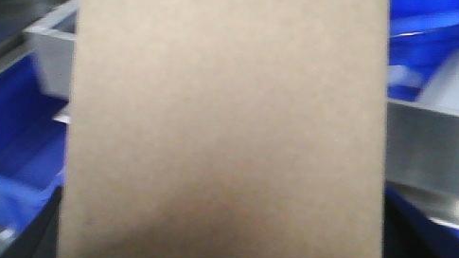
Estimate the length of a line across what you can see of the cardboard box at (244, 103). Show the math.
Actual size ≈ 5.5 cm
Edges: (72, 98), (385, 108)
Size in pixels = sqrt((385 - 72)^2 + (108 - 98)^2) = 313 px
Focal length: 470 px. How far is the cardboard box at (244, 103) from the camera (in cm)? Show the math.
Depth = focal length * actual size / size in pixels = 470 * 5.5 / 313 = 8.3 cm
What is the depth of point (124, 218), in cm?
8.0
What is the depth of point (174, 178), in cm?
7.9
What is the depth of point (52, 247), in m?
0.09
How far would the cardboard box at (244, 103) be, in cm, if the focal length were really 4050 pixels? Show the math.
Depth = focal length * actual size / size in pixels = 4050 * 5.5 / 313 = 71.2 cm
